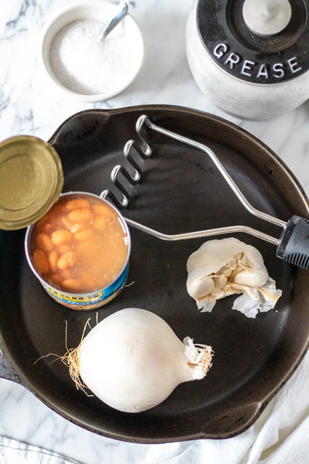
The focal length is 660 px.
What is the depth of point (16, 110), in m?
0.589
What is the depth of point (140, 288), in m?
0.554
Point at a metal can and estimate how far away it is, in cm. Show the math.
Location: (97, 294)
Edges: (82, 309), (93, 194)
Size in the image = √((93 − 82)² + (309 − 194)²) = 116 px
True size ≈ 8.9 cm
Distance from the camera = focal length × true size / size in the image = 660 × 8.9 / 116 = 50.6 cm
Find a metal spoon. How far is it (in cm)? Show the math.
Location: (113, 21)
Edges: (98, 41), (126, 4)
Size in the image = √((126 − 98)² + (41 − 4)²) = 46 px
True size ≈ 3.8 cm
Distance from the camera = focal length × true size / size in the image = 660 × 3.8 / 46 = 54.5 cm
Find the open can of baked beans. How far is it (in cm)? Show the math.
Location: (80, 251)
Edges: (73, 192), (87, 309)
Size in the image = √((87 − 73)² + (309 − 192)²) = 118 px
True size ≈ 9.1 cm
Distance from the camera = focal length × true size / size in the image = 660 × 9.1 / 118 = 50.9 cm
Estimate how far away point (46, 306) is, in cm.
55.1
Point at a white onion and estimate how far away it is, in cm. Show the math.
Location: (138, 360)
Edges: (77, 360), (211, 360)
Size in the image = 211 − 77 = 134 px
True size ≈ 10.2 cm
Distance from the camera = focal length × true size / size in the image = 660 × 10.2 / 134 = 50.2 cm
